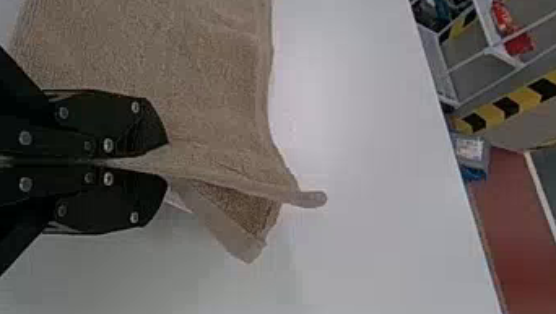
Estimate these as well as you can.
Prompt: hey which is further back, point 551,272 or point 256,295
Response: Point 551,272 is the farther one.

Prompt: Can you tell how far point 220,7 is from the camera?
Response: I'd say 31.1 cm.

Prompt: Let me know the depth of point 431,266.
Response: I'd estimate 34.2 cm.

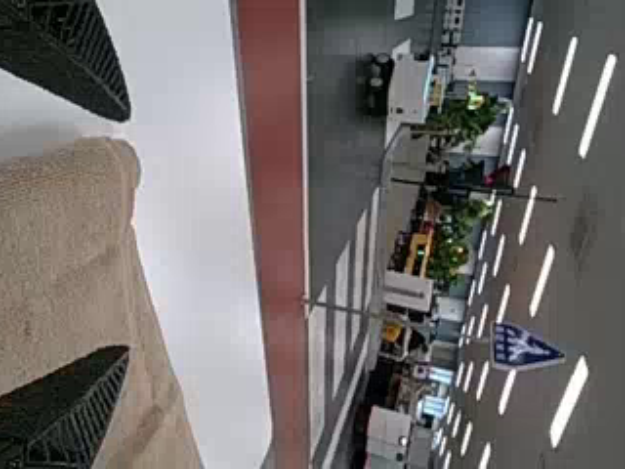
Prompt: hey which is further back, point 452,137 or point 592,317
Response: Point 452,137 is the farther one.

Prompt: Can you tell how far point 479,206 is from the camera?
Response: I'd say 1232.0 cm.

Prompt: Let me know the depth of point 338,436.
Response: I'd estimate 629.5 cm.

